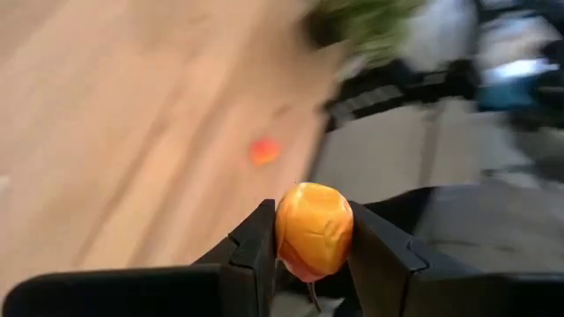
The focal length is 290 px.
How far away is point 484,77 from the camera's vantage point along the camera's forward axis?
592mm

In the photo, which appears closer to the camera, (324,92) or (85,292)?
(85,292)

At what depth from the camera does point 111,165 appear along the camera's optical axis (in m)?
0.310

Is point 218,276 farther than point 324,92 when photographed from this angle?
No

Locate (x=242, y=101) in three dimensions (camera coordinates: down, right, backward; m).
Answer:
(-0.088, -0.061, -0.420)

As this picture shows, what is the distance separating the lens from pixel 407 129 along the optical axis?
2.254 m

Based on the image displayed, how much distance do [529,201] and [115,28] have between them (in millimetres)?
641

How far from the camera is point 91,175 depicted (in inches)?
11.72

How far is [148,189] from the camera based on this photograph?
0.329m

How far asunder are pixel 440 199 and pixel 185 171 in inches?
18.00

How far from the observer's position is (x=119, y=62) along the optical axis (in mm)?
328

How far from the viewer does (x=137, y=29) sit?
0.343 meters

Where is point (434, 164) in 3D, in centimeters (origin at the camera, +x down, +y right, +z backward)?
(2.4, 127.5, -241.7)

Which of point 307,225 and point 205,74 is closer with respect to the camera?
point 307,225

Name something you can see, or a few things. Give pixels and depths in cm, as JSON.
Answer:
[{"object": "small orange fruit", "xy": [315, 231], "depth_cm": 8.5}]

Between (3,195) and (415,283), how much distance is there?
345 mm

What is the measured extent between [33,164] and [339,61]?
0.500 meters

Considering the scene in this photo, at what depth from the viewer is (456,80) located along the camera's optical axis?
0.619 meters
